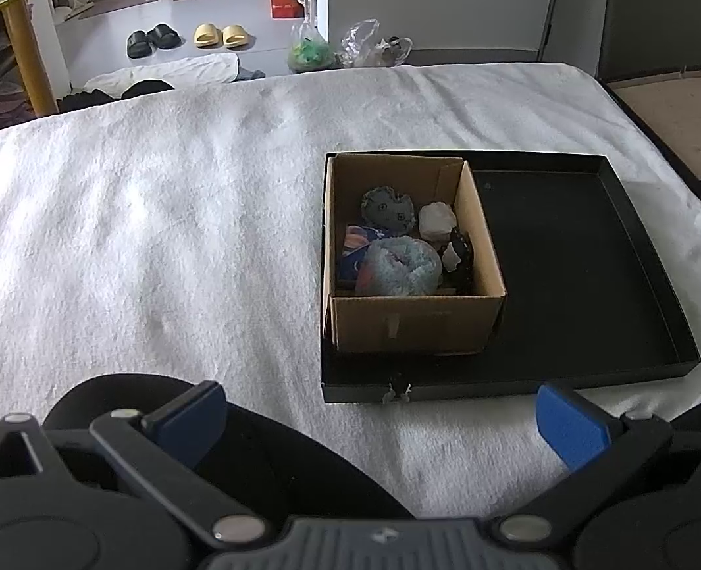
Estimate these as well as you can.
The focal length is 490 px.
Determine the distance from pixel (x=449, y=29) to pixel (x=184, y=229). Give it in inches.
58.9
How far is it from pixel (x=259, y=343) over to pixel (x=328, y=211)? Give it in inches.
5.6
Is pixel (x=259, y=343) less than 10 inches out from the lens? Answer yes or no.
No
